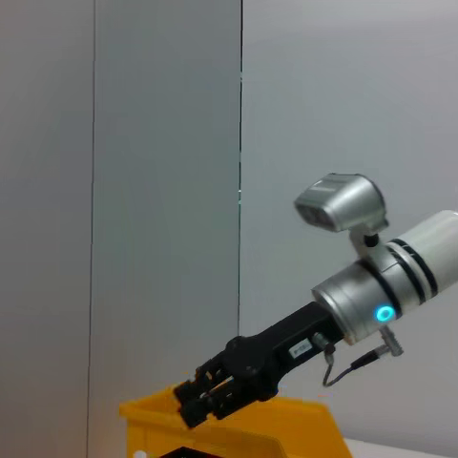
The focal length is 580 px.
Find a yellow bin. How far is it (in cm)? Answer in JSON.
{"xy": [281, 426], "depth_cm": 65.5}
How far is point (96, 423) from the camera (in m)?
0.686
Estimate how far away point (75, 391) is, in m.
0.655
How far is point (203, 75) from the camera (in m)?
0.910
